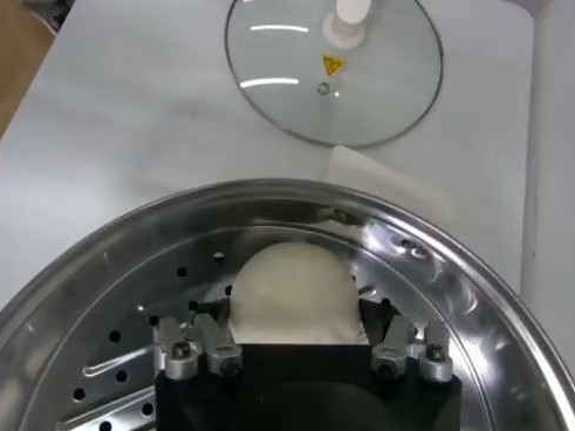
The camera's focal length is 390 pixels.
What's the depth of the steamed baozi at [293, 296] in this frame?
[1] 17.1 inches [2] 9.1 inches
[2] 9.1 inches

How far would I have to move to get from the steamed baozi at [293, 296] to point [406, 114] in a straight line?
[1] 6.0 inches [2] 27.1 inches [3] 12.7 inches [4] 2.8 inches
[3] 12.7 inches

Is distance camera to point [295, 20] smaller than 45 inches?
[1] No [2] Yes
[2] Yes

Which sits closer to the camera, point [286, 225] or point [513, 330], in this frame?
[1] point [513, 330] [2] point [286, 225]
[1] point [513, 330]

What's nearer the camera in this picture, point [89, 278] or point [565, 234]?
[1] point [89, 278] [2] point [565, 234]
[1] point [89, 278]

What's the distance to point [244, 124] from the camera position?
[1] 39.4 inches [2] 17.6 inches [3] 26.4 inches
[2] 17.6 inches

